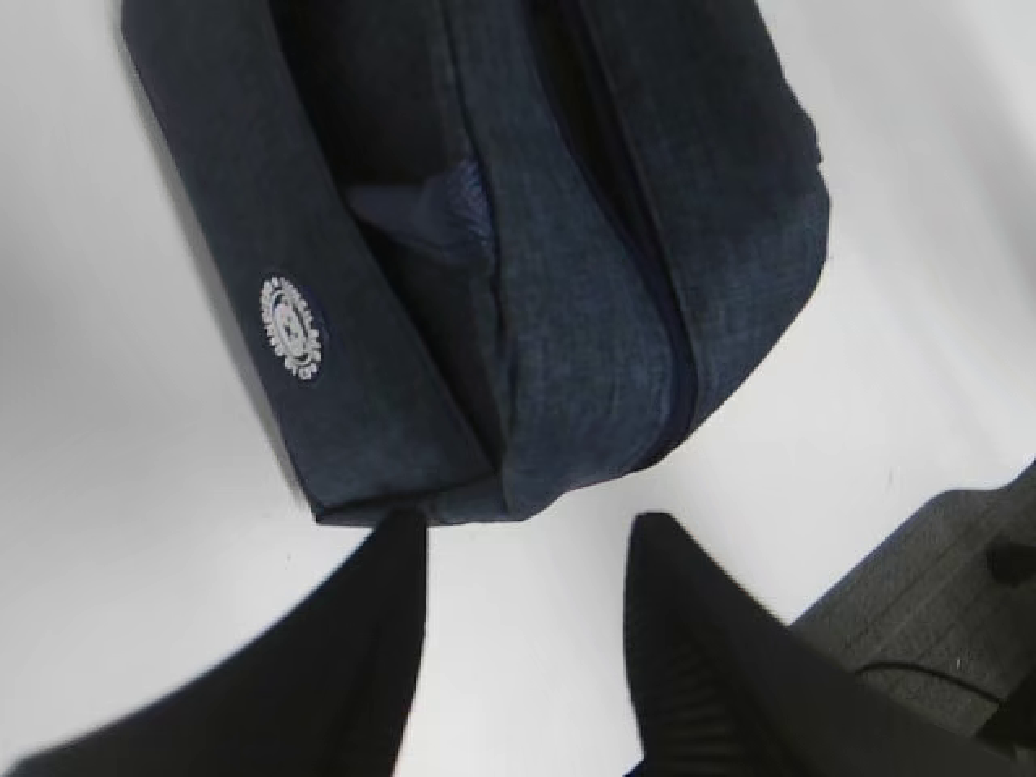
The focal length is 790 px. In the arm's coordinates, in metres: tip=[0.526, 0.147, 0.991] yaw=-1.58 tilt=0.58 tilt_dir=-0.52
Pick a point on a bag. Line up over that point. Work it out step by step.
Bag: pixel (515, 233)
Where the gripper would land: (360, 503)
Gap right in the image ≈ 0.010 m
Gap up in the image ≈ 0.066 m
Image right, in the arm's axes = (cos(yaw), sin(yaw)) = (cos(-1.58), sin(-1.58)) = (-0.009, -1.000)
Image up, in the arm's axes = (-sin(yaw), cos(yaw)) = (1.000, -0.009)
Move = gap right · image right + gap up · image up = 0.010 · (-0.009, -1.000) + 0.066 · (1.000, -0.009) = (0.066, -0.011) m
New position = tip + move = (0.526, 0.147) + (0.066, -0.011) = (0.592, 0.136) m
Distance to move = √(0.066² + (-0.011)²) = 0.067 m
Lined up already (within 0.02 m)? 0.067 ≥ 0.02, so no
